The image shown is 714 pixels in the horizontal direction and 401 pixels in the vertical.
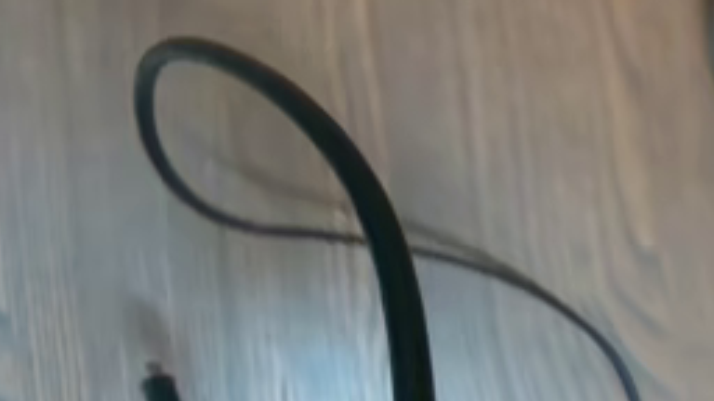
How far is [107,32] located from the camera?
0.388 metres

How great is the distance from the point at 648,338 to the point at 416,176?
13.3cm

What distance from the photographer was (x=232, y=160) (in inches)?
15.46

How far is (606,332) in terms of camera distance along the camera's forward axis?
1.350 ft

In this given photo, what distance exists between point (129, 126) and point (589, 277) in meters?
0.213

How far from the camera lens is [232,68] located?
0.393 meters

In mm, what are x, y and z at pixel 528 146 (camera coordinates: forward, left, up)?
(408, -78, 25)

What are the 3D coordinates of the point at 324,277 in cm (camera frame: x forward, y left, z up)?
(39.6, 1.3, -3.3)

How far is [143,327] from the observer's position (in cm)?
38.7

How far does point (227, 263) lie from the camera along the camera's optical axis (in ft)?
1.285

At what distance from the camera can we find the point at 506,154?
40.7 centimetres

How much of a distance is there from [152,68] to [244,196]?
66 mm

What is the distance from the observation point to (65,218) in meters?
0.384

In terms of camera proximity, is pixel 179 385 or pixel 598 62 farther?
pixel 598 62

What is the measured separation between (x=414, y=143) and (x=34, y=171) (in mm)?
158

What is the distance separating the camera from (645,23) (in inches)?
16.41

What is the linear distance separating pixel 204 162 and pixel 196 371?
88mm

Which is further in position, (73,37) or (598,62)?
(598,62)

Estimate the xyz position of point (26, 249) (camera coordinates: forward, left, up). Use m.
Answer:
(0.383, 0.134, -0.020)

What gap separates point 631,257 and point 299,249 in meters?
0.153
